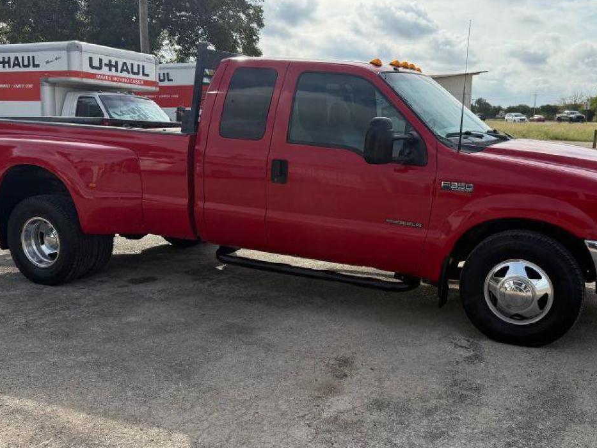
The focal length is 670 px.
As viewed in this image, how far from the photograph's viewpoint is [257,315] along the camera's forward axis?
524cm

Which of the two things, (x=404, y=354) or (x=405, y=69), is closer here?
(x=404, y=354)

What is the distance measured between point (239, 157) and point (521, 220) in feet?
7.13

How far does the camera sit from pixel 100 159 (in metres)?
5.78

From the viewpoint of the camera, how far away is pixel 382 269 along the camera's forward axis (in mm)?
4896

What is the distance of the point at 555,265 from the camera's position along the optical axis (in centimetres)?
421

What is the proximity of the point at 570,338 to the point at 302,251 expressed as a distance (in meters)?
2.08

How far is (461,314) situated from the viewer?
207 inches

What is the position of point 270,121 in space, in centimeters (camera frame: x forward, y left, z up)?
(519, 20, 78)

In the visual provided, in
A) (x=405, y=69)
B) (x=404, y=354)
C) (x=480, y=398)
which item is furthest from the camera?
(x=405, y=69)

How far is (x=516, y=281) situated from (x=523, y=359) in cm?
51

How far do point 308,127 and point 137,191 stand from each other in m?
1.62

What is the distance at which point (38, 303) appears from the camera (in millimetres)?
5633

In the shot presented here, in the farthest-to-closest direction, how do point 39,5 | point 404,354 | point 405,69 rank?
point 39,5, point 405,69, point 404,354

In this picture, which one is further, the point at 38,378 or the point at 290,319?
the point at 290,319

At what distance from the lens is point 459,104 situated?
5618mm

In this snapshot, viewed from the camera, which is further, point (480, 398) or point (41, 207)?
point (41, 207)

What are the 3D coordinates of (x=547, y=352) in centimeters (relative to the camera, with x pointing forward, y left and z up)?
(437, -167, -86)

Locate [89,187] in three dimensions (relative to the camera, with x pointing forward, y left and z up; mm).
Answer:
(5839, 1744, 301)

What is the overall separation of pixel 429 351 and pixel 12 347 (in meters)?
2.77

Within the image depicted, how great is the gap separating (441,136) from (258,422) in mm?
2384

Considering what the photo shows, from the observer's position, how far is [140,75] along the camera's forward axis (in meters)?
15.7

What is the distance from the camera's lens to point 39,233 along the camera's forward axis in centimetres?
628
